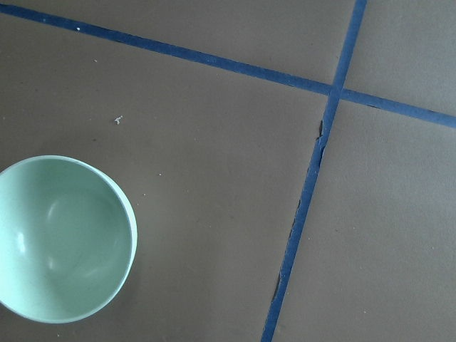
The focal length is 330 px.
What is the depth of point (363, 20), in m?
0.300
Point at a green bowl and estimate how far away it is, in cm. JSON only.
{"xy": [68, 234], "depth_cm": 30.2}
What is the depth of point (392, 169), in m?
0.303
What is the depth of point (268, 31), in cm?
30.4
